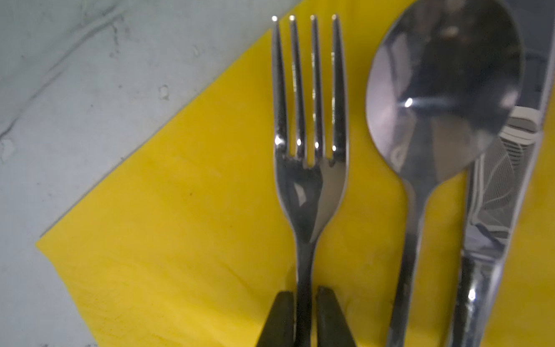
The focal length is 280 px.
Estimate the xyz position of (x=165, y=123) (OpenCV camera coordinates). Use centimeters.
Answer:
(-3.8, -1.7, 10.0)

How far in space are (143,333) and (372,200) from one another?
10.6 centimetres

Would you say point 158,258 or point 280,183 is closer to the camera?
point 280,183

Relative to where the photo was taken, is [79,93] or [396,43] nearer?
[396,43]

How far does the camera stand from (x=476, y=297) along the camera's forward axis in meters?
0.082

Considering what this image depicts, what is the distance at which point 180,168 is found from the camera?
10.1cm

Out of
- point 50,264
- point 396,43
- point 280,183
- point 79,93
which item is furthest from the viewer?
point 50,264

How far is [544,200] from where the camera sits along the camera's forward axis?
2.82 inches

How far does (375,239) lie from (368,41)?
0.182ft

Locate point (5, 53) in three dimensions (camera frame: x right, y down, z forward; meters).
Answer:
(-0.100, -0.042, 0.110)

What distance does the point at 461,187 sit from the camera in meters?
0.077

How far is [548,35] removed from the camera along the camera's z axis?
6.0 cm

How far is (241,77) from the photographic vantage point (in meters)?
0.086

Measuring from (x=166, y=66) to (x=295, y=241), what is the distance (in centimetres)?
6.7

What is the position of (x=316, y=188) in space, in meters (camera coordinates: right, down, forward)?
(0.012, 0.004, 0.082)

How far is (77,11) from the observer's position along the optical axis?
9.7 cm

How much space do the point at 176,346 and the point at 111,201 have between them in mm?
59

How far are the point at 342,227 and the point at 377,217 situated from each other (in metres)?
0.011

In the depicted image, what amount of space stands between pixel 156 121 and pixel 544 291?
5.12 inches

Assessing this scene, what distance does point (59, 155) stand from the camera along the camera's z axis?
0.381 ft

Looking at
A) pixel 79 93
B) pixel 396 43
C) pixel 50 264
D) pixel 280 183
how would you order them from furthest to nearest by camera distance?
pixel 50 264, pixel 79 93, pixel 280 183, pixel 396 43

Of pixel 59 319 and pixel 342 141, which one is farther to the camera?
pixel 59 319

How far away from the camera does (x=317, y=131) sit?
0.078 m
